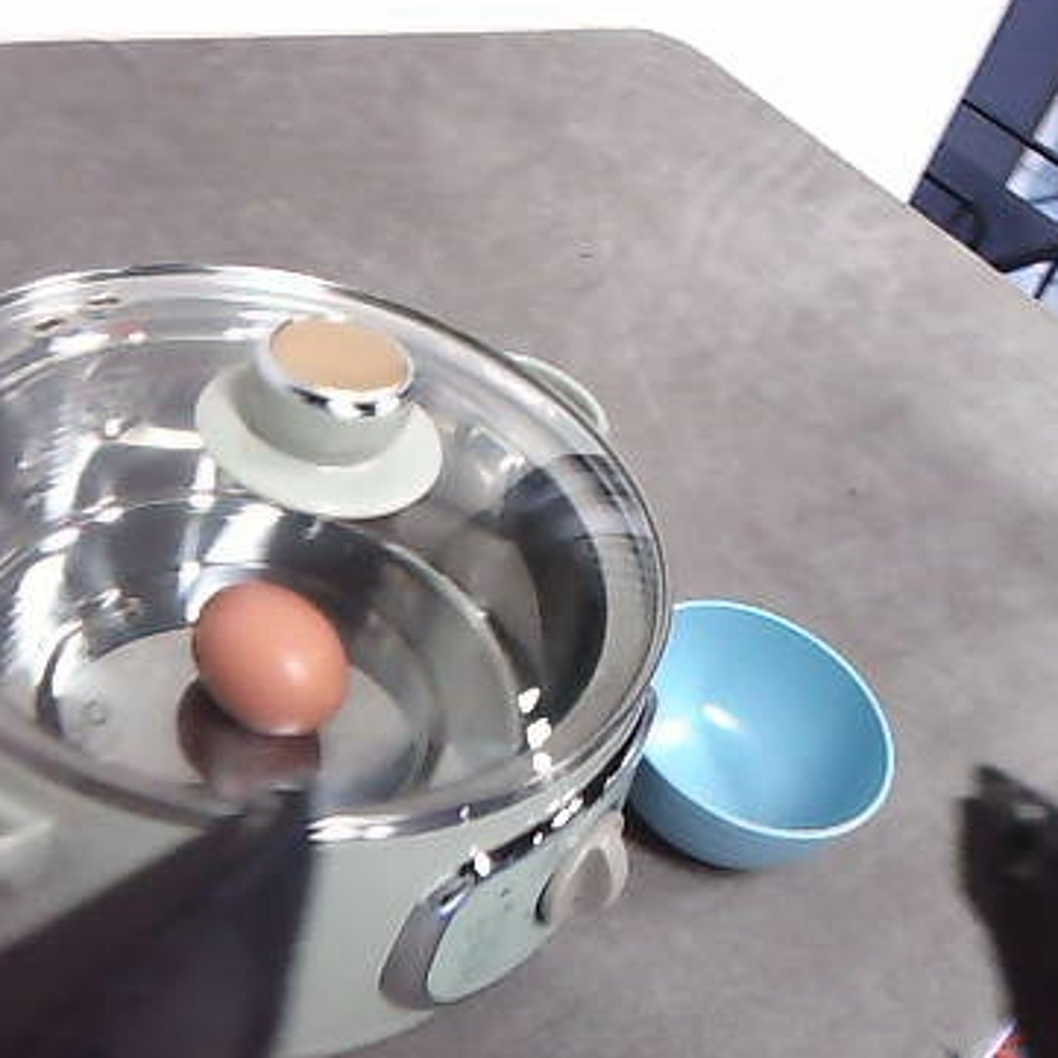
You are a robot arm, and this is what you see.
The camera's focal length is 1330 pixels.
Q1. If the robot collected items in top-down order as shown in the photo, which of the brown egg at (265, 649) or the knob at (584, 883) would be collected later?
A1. the knob

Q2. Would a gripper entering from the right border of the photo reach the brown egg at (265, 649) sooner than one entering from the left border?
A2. no

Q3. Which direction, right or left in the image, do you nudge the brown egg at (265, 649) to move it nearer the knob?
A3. right

